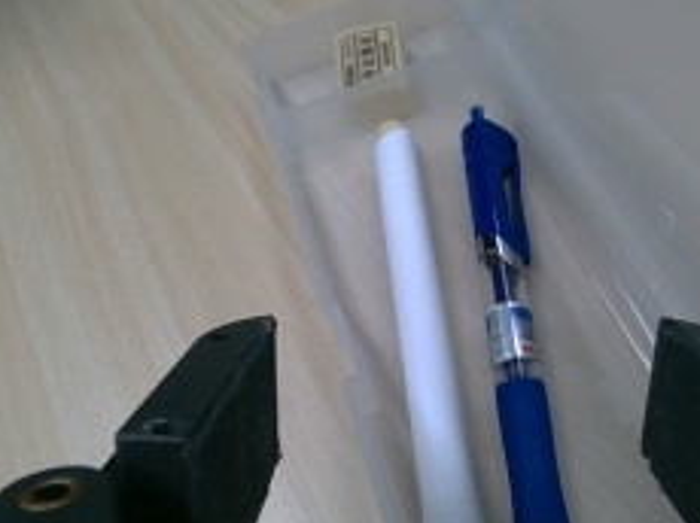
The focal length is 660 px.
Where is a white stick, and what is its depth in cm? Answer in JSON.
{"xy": [445, 475], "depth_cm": 14.5}
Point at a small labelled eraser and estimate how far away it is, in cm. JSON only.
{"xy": [369, 50], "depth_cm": 22.2}
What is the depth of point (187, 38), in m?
0.267
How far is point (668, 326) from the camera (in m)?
0.095
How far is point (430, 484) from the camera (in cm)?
14.5
